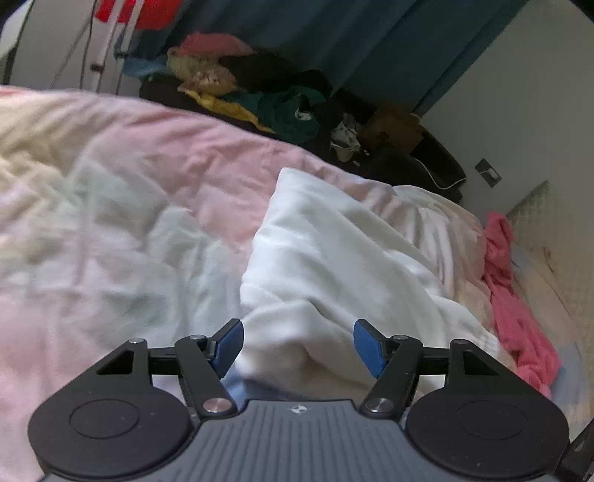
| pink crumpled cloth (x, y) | (516, 307) |
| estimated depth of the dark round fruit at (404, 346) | Dark round fruit not visible |
